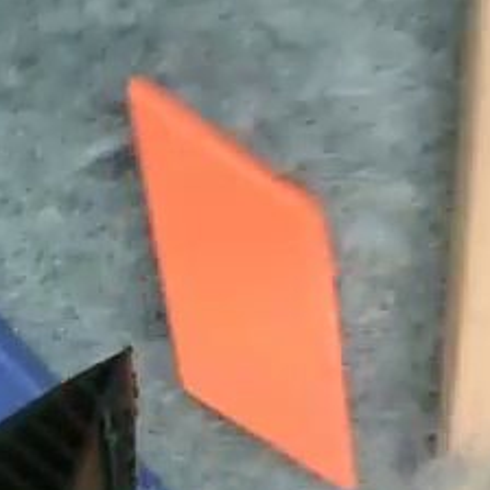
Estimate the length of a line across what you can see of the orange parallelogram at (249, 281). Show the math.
Actual size ≈ 2.5 cm
Edge pixels: (164, 296), (334, 267)
Size in the image = √((334 - 164)² + (296 - 267)²) = 172 px
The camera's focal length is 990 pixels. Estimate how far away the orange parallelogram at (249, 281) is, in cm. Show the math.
Distance = focal length × actual size / size in the image = 990 × 2.5 / 172 = 14.4 cm
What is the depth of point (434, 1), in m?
0.138
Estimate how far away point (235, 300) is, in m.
0.144
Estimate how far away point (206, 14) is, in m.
0.140
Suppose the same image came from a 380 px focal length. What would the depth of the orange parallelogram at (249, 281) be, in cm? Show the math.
Distance = focal length × actual size / size in the image = 380 × 2.5 / 172 = 5.5 cm
